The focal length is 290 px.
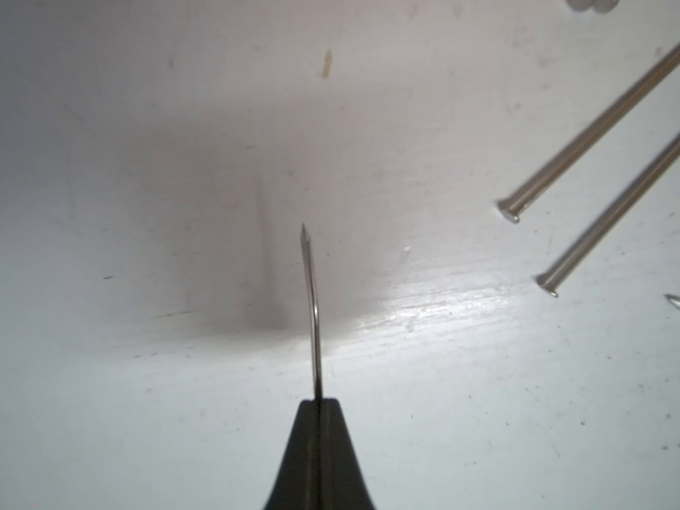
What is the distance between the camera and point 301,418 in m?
0.08

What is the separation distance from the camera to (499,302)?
4.69 inches

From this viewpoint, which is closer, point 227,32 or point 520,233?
point 227,32

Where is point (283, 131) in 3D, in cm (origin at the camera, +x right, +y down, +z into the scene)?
(-2.0, -4.0, 9.9)

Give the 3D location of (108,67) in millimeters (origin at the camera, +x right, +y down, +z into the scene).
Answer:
(-78, -59, 91)

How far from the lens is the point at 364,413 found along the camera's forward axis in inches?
5.21

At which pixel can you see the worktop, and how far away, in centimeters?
[98,353], 12.0 centimeters

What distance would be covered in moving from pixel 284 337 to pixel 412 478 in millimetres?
94

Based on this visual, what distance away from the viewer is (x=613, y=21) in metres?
0.09

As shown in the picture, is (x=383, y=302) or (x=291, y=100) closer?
(x=291, y=100)

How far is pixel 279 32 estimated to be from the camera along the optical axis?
9.0 centimetres

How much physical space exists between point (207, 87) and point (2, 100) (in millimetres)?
73

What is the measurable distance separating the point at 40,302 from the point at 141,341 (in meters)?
0.04

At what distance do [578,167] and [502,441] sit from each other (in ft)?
0.38

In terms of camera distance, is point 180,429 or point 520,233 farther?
point 180,429

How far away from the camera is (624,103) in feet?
0.33

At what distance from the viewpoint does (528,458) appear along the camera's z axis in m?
0.14

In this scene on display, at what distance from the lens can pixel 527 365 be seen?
0.420 ft
